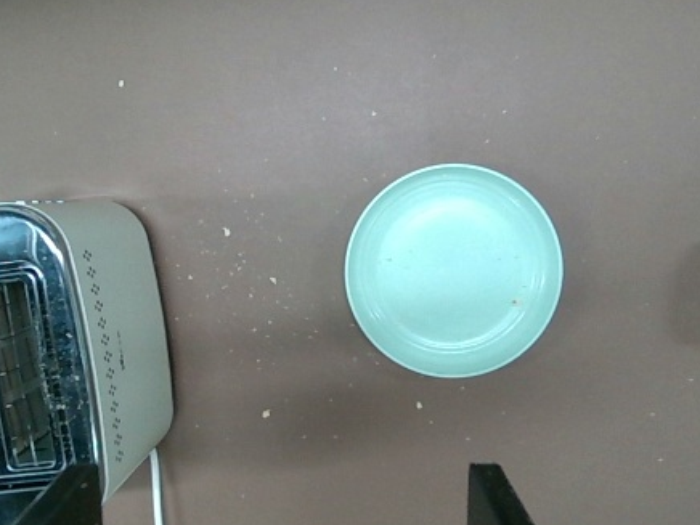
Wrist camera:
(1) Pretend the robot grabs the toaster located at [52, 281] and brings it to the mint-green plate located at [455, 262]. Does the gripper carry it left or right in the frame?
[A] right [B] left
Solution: [A] right
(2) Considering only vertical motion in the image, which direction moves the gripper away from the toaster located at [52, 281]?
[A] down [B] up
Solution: [A] down
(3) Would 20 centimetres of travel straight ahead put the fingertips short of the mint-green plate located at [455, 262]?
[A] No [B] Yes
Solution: [B] Yes
